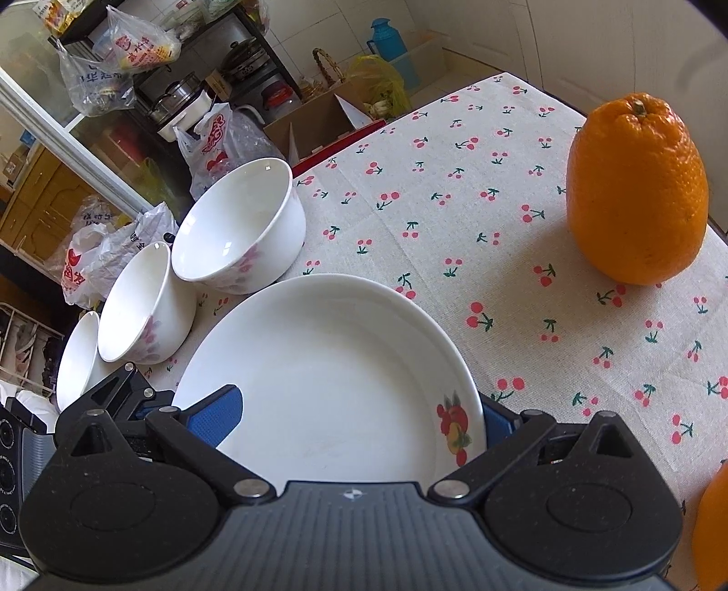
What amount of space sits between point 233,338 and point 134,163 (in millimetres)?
1357

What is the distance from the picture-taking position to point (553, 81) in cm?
75.4

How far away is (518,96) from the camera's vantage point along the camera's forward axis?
22.5cm

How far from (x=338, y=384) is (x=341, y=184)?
172 mm

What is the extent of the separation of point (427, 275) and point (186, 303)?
187 mm

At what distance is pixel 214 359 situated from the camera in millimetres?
180

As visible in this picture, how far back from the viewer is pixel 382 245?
0.714 feet

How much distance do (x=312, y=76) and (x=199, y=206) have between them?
1516 mm

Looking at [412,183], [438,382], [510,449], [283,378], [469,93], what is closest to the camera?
[510,449]

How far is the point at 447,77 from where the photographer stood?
1.25 metres

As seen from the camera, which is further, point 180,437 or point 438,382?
point 438,382

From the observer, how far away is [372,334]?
0.528ft

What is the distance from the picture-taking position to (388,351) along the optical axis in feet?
0.52

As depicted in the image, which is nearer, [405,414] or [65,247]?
[405,414]

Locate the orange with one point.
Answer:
[637, 191]

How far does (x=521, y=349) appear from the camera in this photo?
0.502 feet

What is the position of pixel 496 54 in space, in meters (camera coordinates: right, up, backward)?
(0.542, 0.973, -0.916)

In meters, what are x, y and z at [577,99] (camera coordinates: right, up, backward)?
(0.684, 0.651, -0.709)
